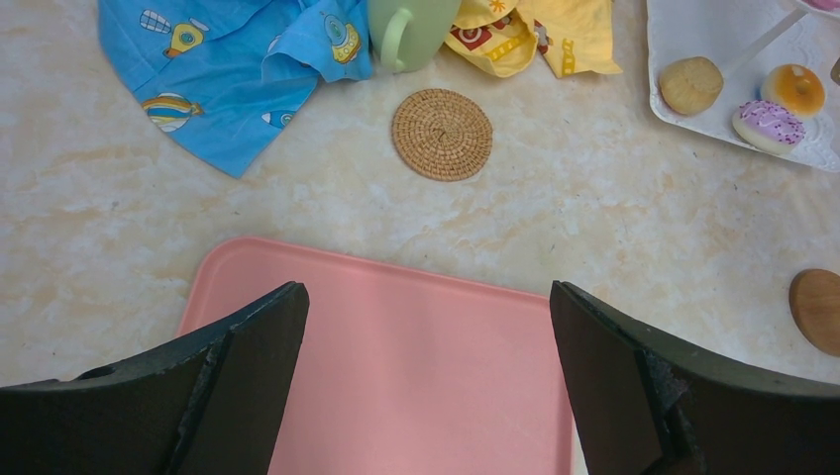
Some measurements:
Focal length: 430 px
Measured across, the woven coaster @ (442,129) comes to 3.8 in.
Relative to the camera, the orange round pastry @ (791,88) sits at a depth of 19.1 in.
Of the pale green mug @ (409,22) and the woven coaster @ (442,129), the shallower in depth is the pale green mug.
